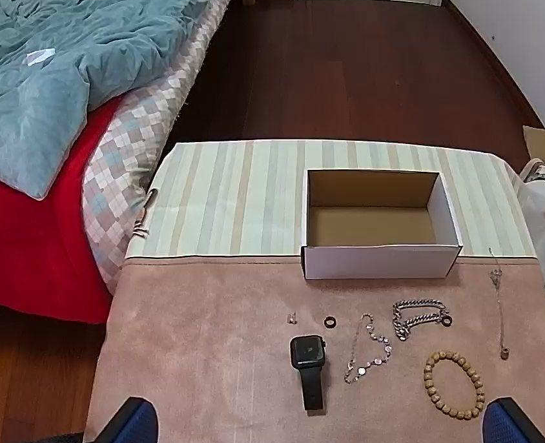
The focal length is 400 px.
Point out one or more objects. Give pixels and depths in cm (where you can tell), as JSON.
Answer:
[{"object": "small black ring", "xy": [329, 322]}, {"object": "bed", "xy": [12, 103], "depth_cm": 58.0}, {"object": "black smartwatch", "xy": [308, 362], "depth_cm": 36.7}, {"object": "pink mat", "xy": [199, 414], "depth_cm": 38.7}, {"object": "thin pendant necklace", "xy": [498, 311]}, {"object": "wooden bead bracelet", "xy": [452, 385]}]

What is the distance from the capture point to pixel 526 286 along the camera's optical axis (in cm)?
44.4

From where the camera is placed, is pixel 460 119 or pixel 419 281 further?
pixel 460 119

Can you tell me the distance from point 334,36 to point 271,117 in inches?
30.27

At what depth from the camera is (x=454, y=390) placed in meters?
0.374

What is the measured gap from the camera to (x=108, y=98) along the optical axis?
68.2 centimetres

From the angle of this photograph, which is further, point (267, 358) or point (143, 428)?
point (267, 358)

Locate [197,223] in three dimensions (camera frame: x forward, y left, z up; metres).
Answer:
(0.553, 0.105, -0.001)

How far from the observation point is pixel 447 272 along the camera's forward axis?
45.2 cm

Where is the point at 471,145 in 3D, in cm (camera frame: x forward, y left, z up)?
(128.1, -69.7, 29.4)

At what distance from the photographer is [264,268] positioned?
1.631ft

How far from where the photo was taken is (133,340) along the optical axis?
0.448 metres

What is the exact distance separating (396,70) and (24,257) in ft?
5.142

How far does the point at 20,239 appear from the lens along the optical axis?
612mm

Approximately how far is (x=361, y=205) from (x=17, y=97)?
62.7cm

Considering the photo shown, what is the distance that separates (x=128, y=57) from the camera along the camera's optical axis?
2.248 feet

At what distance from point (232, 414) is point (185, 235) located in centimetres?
25.4

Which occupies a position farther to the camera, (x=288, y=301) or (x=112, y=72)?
(x=112, y=72)
